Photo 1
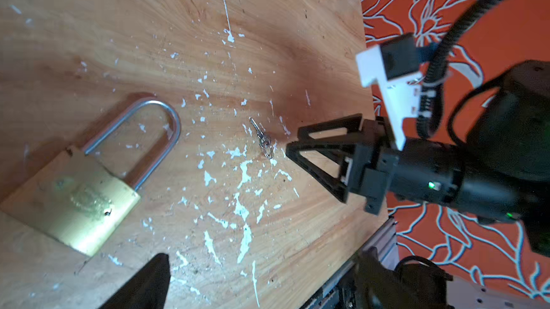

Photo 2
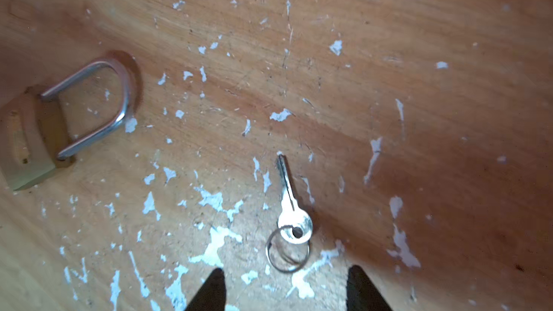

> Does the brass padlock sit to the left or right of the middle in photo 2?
left
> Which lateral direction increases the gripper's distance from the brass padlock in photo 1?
right
